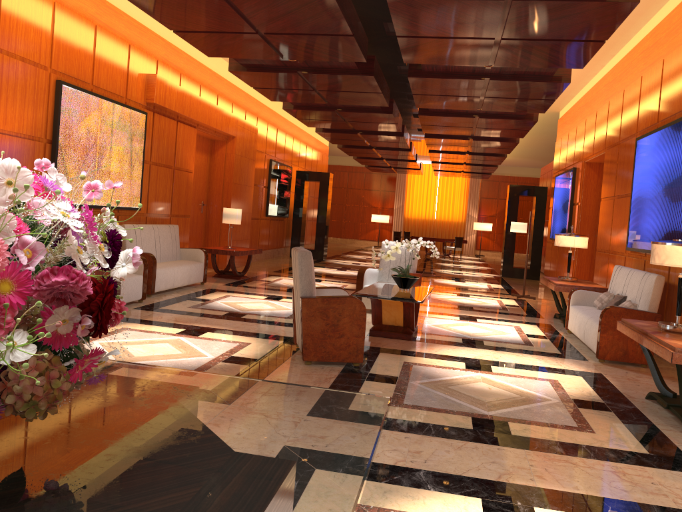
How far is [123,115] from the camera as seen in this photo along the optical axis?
8122 mm

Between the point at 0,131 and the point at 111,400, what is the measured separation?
557 centimetres

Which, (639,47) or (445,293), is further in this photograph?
(445,293)

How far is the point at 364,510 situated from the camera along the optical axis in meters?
2.58

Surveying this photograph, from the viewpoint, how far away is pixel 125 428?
136cm

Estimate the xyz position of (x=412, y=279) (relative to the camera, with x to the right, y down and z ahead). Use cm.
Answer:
(80, 52, 663)

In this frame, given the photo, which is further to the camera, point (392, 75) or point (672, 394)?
point (392, 75)

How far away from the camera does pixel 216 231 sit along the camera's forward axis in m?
12.2

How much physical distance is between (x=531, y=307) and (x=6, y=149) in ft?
26.4

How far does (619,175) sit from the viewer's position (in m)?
8.47

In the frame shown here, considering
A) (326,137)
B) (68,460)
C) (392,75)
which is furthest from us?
(326,137)

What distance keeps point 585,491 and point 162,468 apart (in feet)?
8.25

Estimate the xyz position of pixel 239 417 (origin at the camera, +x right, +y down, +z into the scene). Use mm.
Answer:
(-256, 466, 1485)

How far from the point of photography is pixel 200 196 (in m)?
11.8

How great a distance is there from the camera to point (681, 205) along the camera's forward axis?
5.96m

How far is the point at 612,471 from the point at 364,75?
631cm

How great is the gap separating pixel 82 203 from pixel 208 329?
264 cm

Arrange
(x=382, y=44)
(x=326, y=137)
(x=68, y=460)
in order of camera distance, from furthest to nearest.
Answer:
(x=326, y=137) > (x=382, y=44) > (x=68, y=460)

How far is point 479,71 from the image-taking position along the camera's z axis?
7.96 metres

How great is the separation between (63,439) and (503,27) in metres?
5.80

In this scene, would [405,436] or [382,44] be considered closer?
[405,436]

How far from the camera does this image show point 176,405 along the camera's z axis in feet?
5.06

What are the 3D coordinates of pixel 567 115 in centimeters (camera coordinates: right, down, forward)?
(499, -259, 1301)
